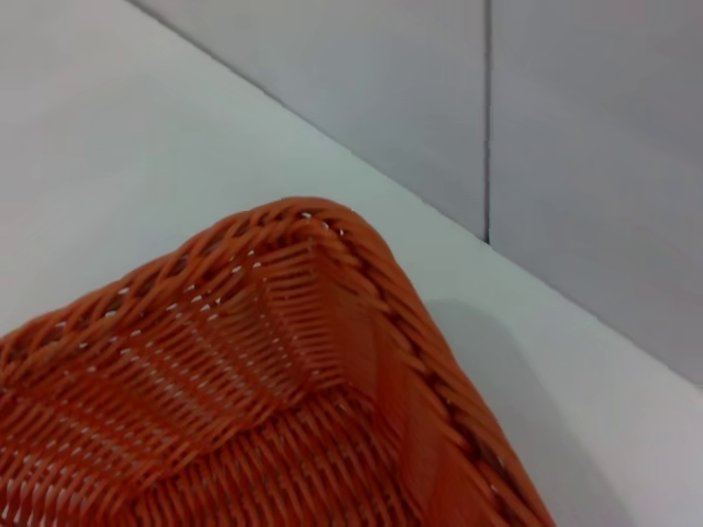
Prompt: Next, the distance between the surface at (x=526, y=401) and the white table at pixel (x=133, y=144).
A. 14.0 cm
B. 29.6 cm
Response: B

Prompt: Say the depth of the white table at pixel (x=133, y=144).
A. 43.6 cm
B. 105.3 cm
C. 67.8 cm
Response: A

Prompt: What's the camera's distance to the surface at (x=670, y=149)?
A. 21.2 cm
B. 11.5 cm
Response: A

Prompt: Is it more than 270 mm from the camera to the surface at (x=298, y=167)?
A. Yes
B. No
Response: A

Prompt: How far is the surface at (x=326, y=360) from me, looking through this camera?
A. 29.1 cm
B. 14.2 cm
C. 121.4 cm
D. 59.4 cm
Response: A

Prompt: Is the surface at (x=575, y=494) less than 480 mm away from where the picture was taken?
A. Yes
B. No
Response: A

